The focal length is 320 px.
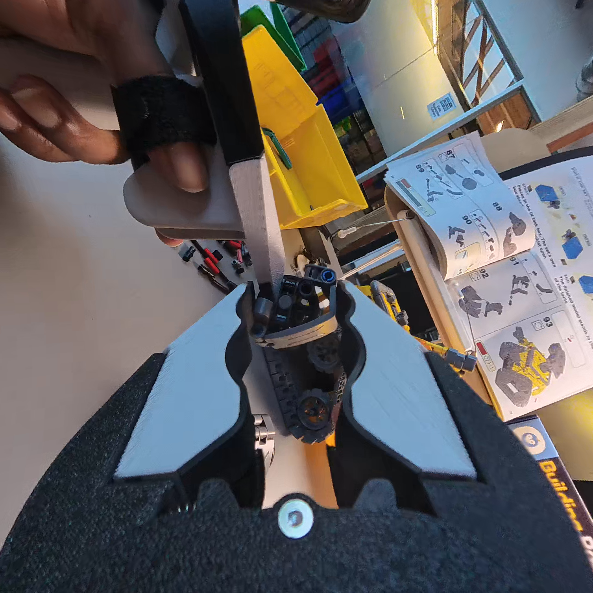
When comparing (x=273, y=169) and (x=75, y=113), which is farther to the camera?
(x=273, y=169)

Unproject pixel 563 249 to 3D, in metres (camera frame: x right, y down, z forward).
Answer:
(0.349, -0.061, 0.413)

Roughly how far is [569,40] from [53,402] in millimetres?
4853

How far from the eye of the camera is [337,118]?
15.631 feet

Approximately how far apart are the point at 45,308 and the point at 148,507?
0.450ft

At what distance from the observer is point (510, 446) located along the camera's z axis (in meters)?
0.065

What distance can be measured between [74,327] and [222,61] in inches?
5.37

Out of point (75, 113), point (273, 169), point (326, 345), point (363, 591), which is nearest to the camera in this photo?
point (363, 591)

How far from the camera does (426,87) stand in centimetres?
395.6

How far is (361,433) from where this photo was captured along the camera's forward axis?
0.068 m

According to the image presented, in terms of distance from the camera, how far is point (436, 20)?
4181 millimetres

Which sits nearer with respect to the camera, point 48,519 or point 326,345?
point 48,519

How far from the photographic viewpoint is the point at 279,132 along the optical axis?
0.616 metres

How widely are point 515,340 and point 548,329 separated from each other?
0.043m

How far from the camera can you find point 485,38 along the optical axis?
12.528ft

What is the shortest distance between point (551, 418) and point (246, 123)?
14.117 ft

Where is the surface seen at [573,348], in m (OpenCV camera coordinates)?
(0.340, 0.064, 0.382)

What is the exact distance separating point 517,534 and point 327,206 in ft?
1.216

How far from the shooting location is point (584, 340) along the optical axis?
1.283 ft

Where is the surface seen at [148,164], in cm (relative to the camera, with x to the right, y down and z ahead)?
(-5.9, -5.2, 13.0)

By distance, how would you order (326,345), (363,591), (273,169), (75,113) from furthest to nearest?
(273,169)
(326,345)
(75,113)
(363,591)

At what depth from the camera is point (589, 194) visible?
430mm

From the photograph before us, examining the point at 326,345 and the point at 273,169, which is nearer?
the point at 326,345
